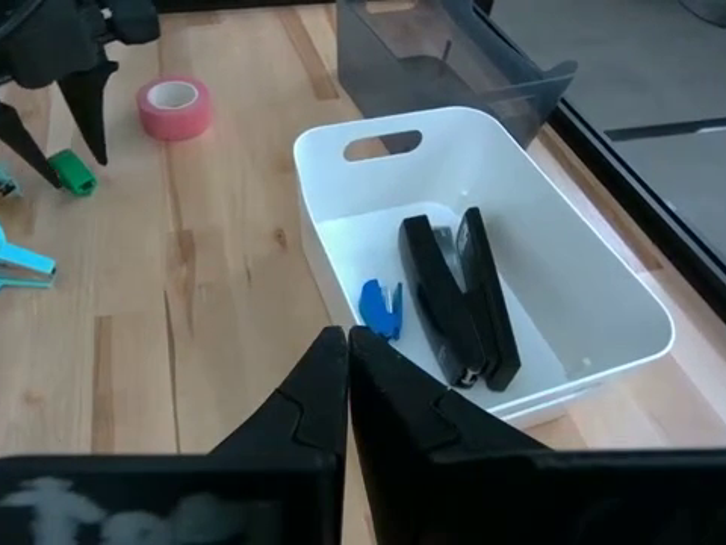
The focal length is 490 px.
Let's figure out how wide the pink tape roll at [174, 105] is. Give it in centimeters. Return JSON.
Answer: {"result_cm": 6.0}
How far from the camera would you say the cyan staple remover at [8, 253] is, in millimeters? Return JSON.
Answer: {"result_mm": 299}
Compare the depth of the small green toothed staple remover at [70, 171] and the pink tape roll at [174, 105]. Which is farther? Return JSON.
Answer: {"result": "pink tape roll"}
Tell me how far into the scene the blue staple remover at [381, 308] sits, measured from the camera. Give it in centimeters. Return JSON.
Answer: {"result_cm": 29.9}
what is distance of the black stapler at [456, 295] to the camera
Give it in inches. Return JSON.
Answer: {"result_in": 11.4}
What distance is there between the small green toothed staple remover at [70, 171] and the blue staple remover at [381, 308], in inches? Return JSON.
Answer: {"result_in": 10.0}
